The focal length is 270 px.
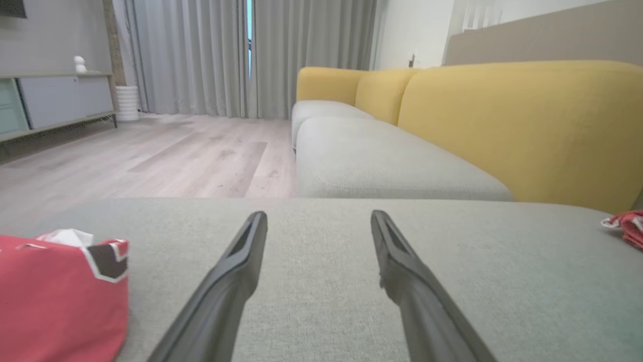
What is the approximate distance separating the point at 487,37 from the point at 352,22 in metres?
2.327

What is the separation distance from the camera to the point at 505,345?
8.01 inches

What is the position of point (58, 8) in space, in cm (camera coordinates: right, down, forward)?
(-220.6, -145.2, 213.9)

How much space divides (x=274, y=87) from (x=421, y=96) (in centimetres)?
251.0

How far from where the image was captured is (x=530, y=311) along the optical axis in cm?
23.6

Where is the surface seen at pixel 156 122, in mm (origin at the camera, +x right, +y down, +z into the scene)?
(-1798, -641, 2883)

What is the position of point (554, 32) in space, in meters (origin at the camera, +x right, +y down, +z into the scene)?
(0.887, -0.565, 1.012)

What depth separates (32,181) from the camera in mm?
1283

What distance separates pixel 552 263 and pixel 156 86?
159.27 inches

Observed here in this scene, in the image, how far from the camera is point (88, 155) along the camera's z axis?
1695 millimetres

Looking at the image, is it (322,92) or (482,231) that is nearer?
(482,231)

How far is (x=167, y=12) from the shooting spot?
3.092 metres

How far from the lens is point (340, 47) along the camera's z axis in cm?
342.0

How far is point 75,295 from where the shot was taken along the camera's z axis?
0.516ft

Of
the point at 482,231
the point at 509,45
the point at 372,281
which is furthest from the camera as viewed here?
the point at 509,45

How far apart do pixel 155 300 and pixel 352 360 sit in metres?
0.174

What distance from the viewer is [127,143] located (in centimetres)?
203.2

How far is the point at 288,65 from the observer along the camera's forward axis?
11.267ft

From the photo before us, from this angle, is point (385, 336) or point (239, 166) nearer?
point (385, 336)

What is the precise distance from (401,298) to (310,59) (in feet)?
12.160

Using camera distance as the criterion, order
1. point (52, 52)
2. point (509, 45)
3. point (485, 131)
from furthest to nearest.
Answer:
point (52, 52) → point (509, 45) → point (485, 131)

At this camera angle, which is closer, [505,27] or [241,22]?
[505,27]

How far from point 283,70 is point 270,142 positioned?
1503mm
